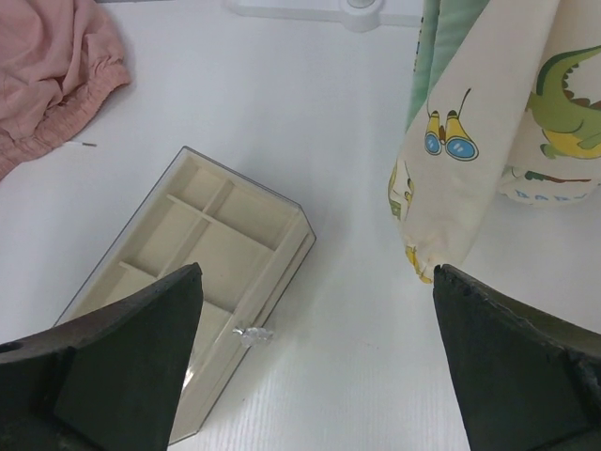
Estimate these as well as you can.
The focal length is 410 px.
Operator: Camera-to-spot at (202, 178) range?
Robot: 15.7in
Operator: depth of the spot at (404, 259)
Robot: 16.8in
Operator: Let me know the depth of the spot at (484, 355).
Robot: 4.0in
Operator: The spot at (594, 45) and the spot at (44, 119): which is further from the camera?
Robot: the spot at (44, 119)
Operator: Give me the depth of the spot at (91, 194).
Robot: 20.4in
Operator: From this vantage point, how far off is the spot at (283, 101)?
Robot: 20.2in
